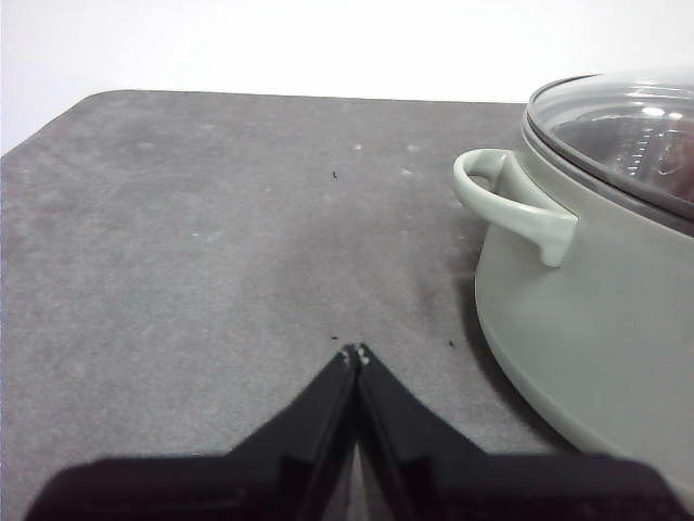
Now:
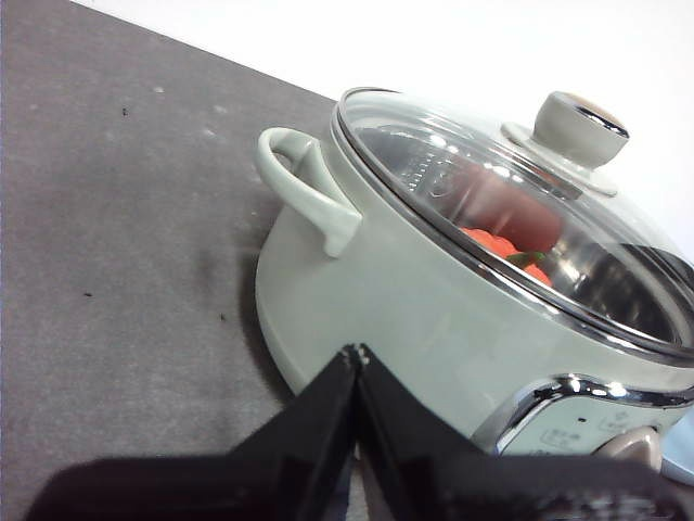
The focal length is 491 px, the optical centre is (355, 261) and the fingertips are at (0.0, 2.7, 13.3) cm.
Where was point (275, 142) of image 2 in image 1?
[469, 166]
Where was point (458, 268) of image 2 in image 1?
out of view
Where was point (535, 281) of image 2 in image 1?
out of view
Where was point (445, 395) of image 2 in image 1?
out of view
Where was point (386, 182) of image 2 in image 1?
[598, 176]
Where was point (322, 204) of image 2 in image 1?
[530, 215]
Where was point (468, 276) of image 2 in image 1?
out of view
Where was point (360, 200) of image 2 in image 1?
[572, 201]
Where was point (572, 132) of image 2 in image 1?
out of view
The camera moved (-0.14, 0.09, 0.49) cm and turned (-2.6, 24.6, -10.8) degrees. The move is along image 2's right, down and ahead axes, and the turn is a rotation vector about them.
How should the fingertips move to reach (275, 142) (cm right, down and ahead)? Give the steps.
Match in image 1: (469, 166)
Lens distortion: small
Corrected for the turn = (469, 166) rotated by (2.6, -24.6, 10.8) degrees = (274, 147)
Shift in y = 147 - 142 = 5 px, too small to triangulate
Depth by eye ≈ 23.7 cm
Right of the camera = (x - centre x) * depth / focal length = (275 - 355) * 23.7 / 491 = -3.9 cm
Down from the camera = (y - centre y) * depth / focal length = (142 - 261) * 23.7 / 491 = -5.7 cm
Offset = (right, down, depth) - fingertips = (-3.9, -5.7, 23.7) - (0.0, 2.7, 13.3) = (-3.9, -8.4, 10.4) cm
Would the fingertips close on that exact spot? no
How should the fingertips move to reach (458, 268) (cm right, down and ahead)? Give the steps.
Match in image 1: out of view, so can't triangulate
Depth by eye ≈ 18.7 cm
Right of the camera = (x - centre x) * depth / focal length = (458 - 355) * 18.7 / 491 = 3.9 cm
Down from the camera = (y - centre y) * depth / focal length = (268 - 261) * 18.7 / 491 = 0.3 cm
Offset = (right, down, depth) - fingertips = (3.9, 0.3, 18.7) - (0.0, 2.7, 13.3) = (3.9, -2.4, 5.4) cm
Would the fingertips close on that exact spot? no
